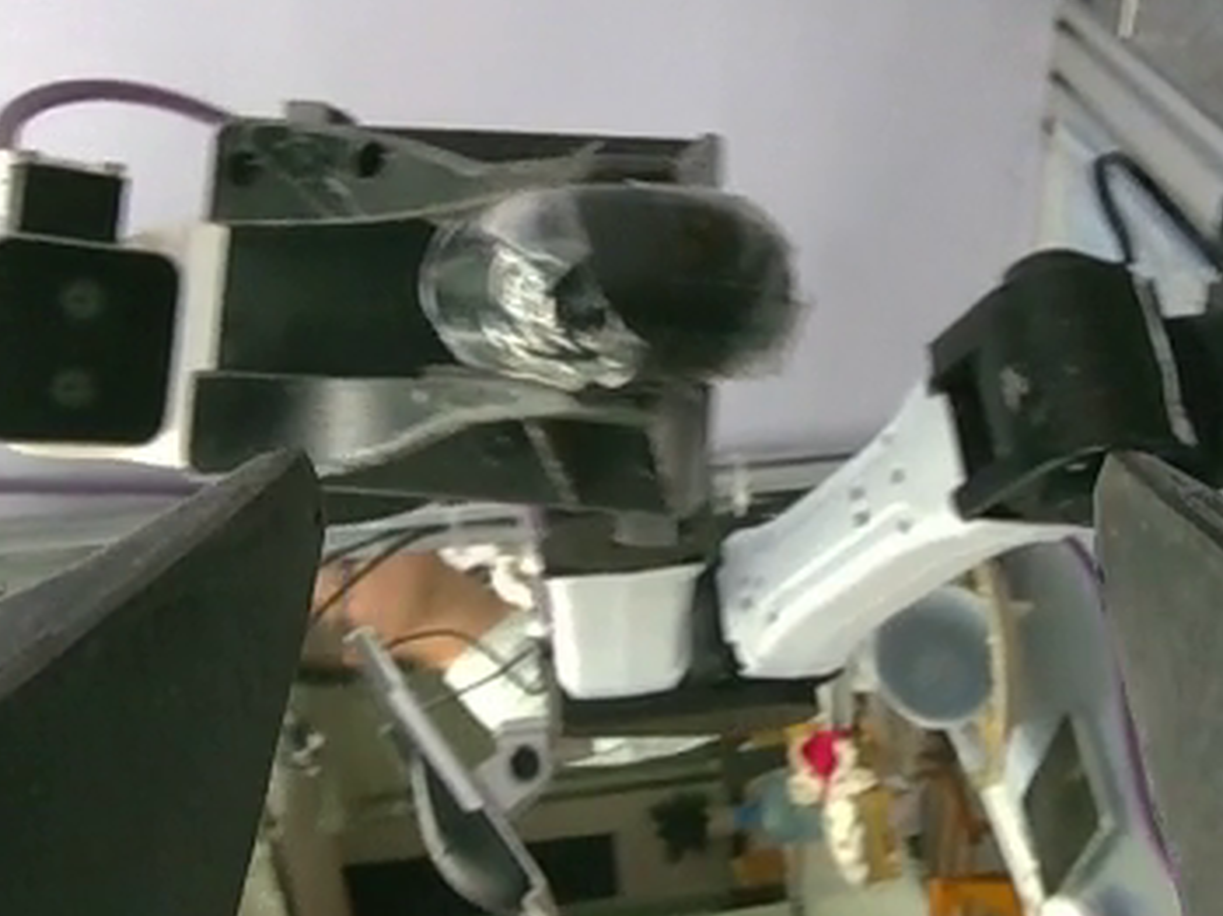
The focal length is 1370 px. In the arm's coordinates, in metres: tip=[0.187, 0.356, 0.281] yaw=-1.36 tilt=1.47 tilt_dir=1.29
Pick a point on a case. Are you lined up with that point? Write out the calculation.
Case: at (630, 291)
Where the gripper would land if lowered vertically: right of the image
Offset right in the image ≈ -0.016 m
Offset up in the image ≈ 0.015 m
Image right, in the arm's axes = (cos(yaw), sin(yaw)) = (cos(-1.36), sin(-1.36)) = (0.209, -0.978)
Image up, in the arm's axes = (-sin(yaw), cos(yaw)) = (0.978, 0.209)
Move = offset right × image right + offset up × image up = -0.016 × (0.209, -0.978) + 0.015 × (0.978, 0.209) = (0.011, 0.019) m
New position = tip + move = (0.187, 0.356) + (0.011, 0.019) = (0.198, 0.375) m
Distance to move = √(0.011² + 0.019²) = 0.022 m
Lined up (within 0.02 m)? 0.022 ≥ 0.02, so no
